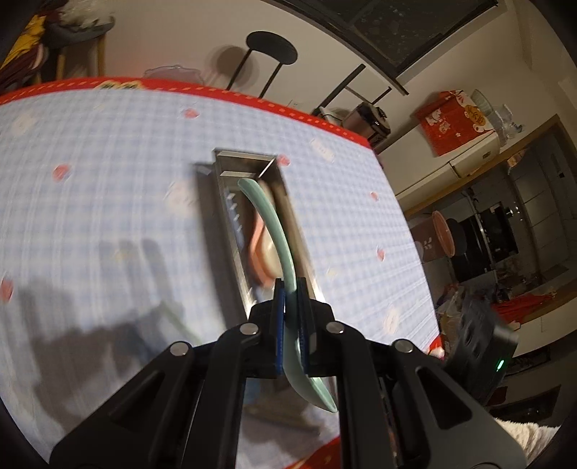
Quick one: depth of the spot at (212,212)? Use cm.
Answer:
26.6
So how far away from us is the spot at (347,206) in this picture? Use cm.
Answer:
43.5
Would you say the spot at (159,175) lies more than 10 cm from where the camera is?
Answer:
Yes
